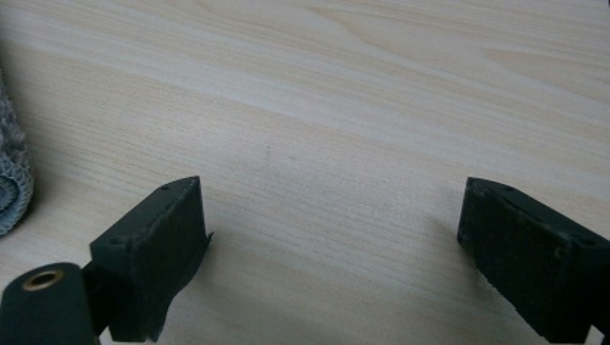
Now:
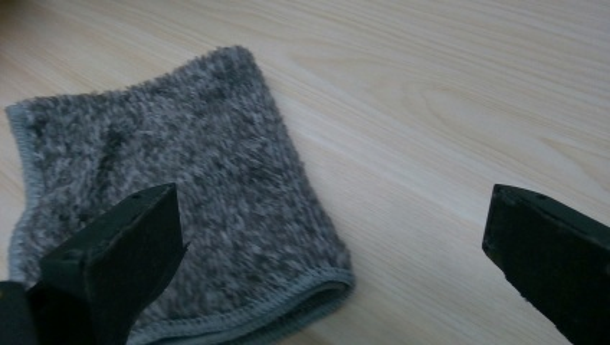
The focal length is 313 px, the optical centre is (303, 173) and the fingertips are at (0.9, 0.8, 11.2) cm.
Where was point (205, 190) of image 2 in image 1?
out of view
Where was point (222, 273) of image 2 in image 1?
out of view
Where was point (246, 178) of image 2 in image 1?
out of view
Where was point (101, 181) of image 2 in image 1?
out of view
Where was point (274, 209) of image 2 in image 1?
out of view
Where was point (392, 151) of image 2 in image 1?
[139, 46]
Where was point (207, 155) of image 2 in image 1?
out of view
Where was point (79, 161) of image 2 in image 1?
out of view
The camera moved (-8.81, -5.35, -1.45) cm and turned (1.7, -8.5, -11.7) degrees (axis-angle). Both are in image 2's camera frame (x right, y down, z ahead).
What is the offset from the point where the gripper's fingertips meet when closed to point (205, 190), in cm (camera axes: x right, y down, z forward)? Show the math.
Same point in image 1: out of view, so can't triangulate
Depth by eye ≈ 14.8 cm
Right of the camera = (x - centre x) * depth / focal length = (205 - 303) * 14.8 / 313 = -4.6 cm
Down from the camera = (y - centre y) * depth / focal length = (190 - 173) * 14.8 / 313 = 0.8 cm
Offset = (right, down, depth) - fingertips = (-4.6, 0.8, 14.8) - (0.9, 0.8, 11.2) = (-5.5, 0.0, 3.6) cm
Between the fingers? no
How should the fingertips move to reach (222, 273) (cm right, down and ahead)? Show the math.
Same point in image 1: out of view, so can't triangulate
Depth by eye ≈ 12.9 cm
Right of the camera = (x - centre x) * depth / focal length = (222 - 303) * 12.9 / 313 = -3.3 cm
Down from the camera = (y - centre y) * depth / focal length = (273 - 173) * 12.9 / 313 = 4.1 cm
Offset = (right, down, depth) - fingertips = (-3.3, 4.1, 12.9) - (0.9, 0.8, 11.2) = (-4.2, 3.3, 1.7) cm
Between the fingers? no
